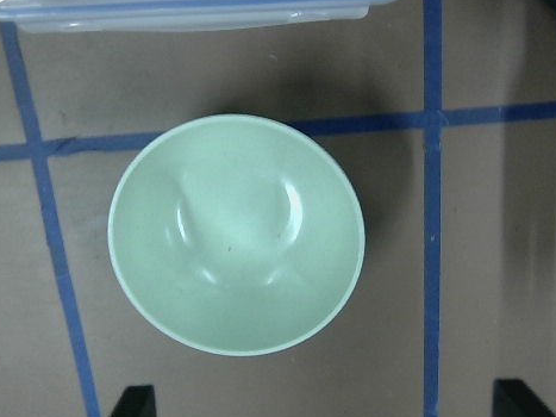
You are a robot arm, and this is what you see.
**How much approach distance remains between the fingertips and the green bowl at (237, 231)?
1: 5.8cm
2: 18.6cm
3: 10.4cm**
2

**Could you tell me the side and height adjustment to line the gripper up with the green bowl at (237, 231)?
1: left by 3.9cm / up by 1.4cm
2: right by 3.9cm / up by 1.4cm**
1

